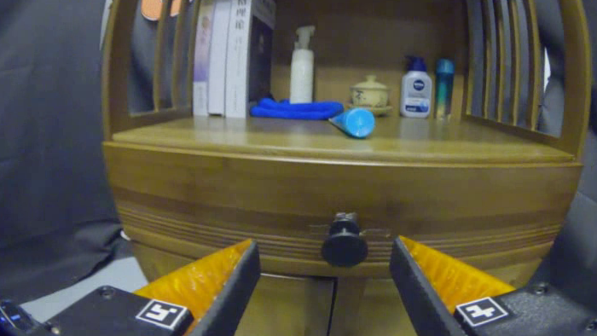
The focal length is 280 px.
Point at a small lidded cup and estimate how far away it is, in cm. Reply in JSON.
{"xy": [368, 94], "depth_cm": 48.7}
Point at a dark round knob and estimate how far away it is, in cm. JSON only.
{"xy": [344, 240], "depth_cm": 17.2}
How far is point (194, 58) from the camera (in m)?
0.410
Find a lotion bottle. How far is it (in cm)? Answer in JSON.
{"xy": [416, 88], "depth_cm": 52.0}
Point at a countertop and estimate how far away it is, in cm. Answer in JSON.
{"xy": [454, 147], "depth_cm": 25.9}
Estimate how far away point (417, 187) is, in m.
0.224
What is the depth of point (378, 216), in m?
0.231
